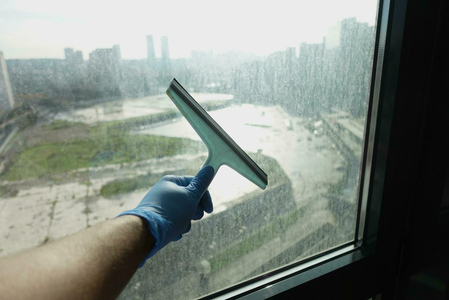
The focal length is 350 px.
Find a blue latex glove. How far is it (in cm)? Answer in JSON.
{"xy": [174, 206], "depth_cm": 56.7}
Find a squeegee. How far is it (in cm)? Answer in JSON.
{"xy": [216, 138], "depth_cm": 59.7}
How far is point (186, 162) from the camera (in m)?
0.66
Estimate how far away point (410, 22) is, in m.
0.73
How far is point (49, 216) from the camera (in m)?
0.57
